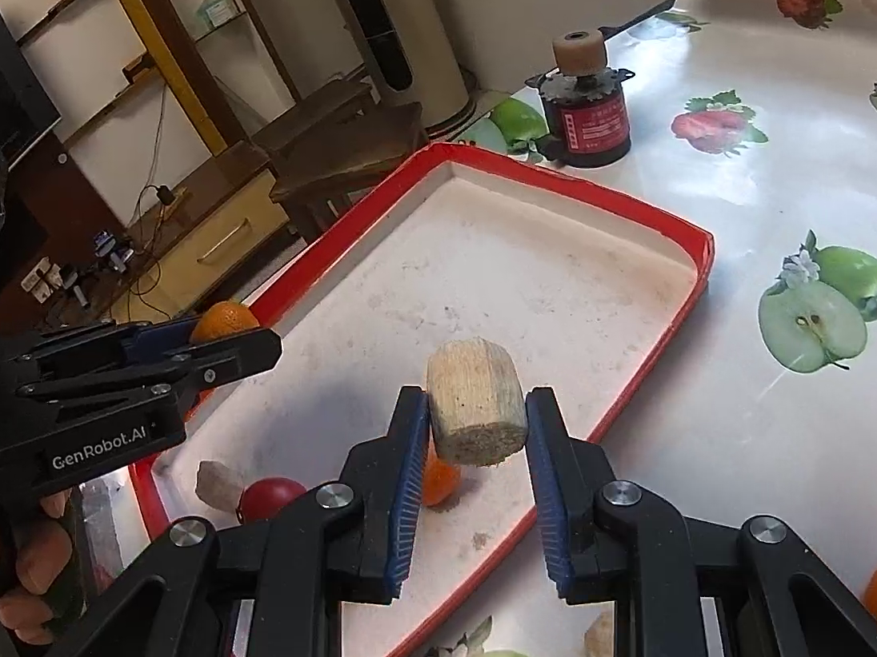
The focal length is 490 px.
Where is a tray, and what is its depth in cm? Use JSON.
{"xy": [582, 278], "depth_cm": 25.8}
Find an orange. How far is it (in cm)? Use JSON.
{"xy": [226, 318], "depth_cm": 19.5}
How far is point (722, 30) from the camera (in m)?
0.42
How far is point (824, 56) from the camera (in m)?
0.34
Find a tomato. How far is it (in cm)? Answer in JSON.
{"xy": [270, 495], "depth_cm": 19.0}
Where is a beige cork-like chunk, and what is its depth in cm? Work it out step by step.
Position in the image: (470, 380)
Opposite edges: (466, 339), (485, 465)
Size in pixels = √((485 − 466)² + (465 − 339)²) = 127 px
Real size ≈ 3.3 cm
Distance from the camera = focal length × real size / size in pixels = 490 × 3.3 / 127 = 12.7 cm
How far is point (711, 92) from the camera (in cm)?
35.4
